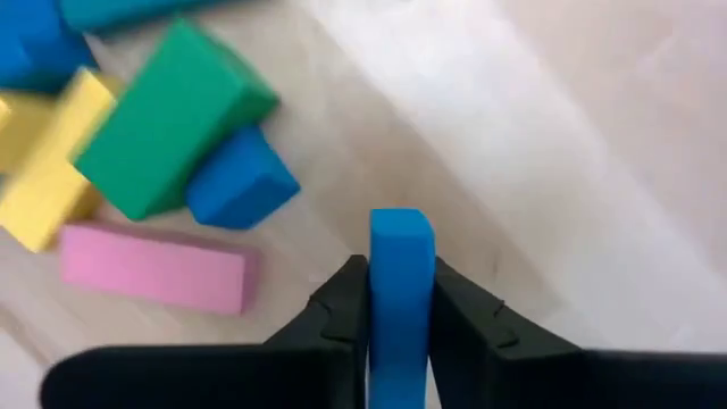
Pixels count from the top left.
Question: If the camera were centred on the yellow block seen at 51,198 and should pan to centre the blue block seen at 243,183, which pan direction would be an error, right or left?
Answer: left

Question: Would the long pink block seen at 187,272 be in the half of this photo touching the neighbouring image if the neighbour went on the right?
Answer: no

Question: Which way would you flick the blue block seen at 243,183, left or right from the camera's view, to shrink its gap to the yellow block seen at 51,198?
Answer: left

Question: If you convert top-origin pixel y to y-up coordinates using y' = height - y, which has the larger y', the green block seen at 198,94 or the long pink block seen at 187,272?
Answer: the green block

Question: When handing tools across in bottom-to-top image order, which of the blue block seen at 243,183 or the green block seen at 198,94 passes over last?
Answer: the green block

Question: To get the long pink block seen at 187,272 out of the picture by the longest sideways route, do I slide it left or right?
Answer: right

